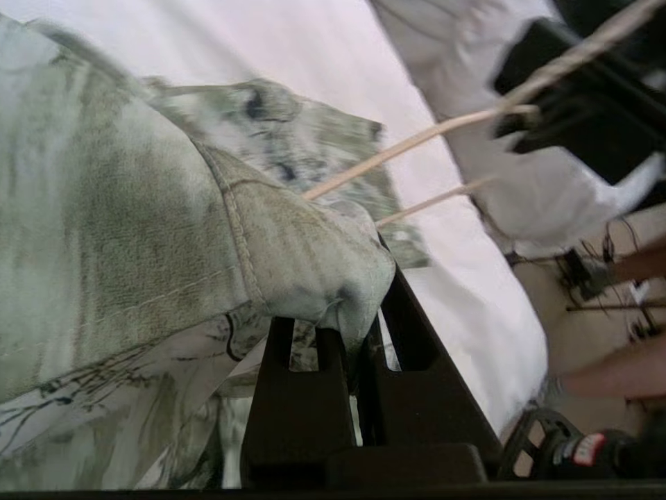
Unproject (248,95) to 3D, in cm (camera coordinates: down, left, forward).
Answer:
(-13.6, 7.6, 39.1)

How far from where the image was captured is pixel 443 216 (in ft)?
1.86

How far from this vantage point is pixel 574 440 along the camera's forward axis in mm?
503

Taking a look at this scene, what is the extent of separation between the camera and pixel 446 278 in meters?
0.51

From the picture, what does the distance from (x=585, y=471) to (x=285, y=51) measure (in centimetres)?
53.6

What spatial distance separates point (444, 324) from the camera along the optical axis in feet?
1.53

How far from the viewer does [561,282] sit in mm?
1893

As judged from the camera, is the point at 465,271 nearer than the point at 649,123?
No

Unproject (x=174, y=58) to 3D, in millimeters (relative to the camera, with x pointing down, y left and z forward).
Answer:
(-176, 146, 400)

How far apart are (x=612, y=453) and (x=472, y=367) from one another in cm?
15.1

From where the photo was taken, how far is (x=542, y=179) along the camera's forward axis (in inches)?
38.93

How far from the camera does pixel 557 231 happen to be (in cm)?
105.3

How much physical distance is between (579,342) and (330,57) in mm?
1681

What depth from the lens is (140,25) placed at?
1.284 feet

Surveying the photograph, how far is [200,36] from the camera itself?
427 millimetres

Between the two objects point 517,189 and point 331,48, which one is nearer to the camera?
point 331,48

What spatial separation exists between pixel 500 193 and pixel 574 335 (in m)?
1.01

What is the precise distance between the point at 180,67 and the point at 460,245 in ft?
1.22

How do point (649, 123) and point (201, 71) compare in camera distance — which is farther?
point (201, 71)

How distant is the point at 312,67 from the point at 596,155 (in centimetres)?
32.8

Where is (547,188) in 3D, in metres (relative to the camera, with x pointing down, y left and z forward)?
(-0.131, -0.455, 0.994)

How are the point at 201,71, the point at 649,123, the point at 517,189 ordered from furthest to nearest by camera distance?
the point at 517,189
the point at 201,71
the point at 649,123

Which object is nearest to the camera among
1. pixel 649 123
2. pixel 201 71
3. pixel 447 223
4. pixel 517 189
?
pixel 649 123
